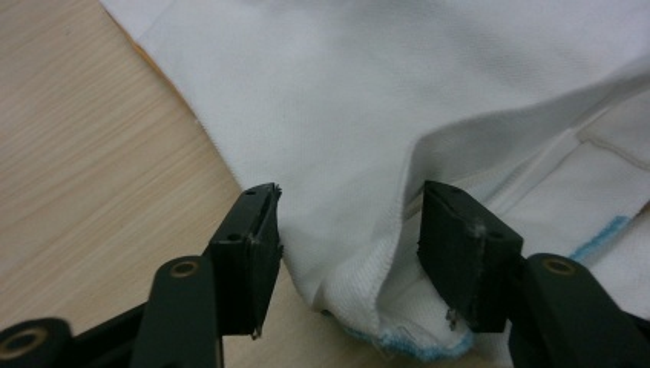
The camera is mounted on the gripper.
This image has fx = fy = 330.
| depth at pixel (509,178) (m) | 0.127 |
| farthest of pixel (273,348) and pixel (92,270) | pixel (92,270) |
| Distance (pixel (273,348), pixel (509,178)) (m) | 0.115 |
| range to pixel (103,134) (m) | 0.202 |
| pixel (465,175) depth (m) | 0.127 |
